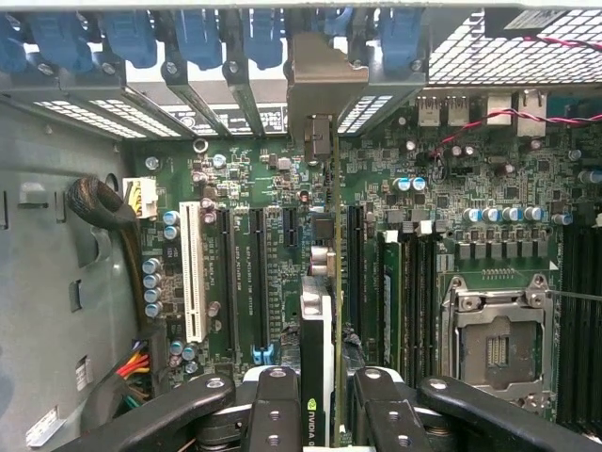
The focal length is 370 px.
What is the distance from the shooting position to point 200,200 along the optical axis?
0.233m

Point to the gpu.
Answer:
(319, 329)

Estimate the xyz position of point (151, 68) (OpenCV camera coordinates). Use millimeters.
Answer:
(-49, -54, 123)

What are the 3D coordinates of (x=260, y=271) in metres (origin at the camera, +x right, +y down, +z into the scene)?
(-0.025, 0.026, 0.232)

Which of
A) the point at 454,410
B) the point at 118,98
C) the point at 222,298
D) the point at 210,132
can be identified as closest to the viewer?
the point at 454,410

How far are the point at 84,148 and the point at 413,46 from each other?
16.1cm

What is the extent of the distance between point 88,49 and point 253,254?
14.5cm

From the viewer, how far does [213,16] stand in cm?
10.9

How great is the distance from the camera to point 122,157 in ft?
0.741

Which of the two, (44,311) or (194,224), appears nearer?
(44,311)

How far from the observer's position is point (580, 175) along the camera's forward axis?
0.785 feet

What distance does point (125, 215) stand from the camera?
0.608 ft

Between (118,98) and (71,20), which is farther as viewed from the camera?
(118,98)

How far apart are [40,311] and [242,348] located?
0.399 feet

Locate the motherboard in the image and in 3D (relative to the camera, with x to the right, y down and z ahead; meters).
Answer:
(282, 244), at (-0.011, 0.009, 0.237)

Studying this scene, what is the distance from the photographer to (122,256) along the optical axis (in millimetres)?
225

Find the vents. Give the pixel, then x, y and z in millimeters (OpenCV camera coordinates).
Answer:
(499,47), at (79, -73, 145)

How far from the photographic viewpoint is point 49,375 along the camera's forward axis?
155 mm

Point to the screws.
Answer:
(277, 372)

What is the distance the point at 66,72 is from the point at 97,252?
0.102m

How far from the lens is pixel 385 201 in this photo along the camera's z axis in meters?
0.237
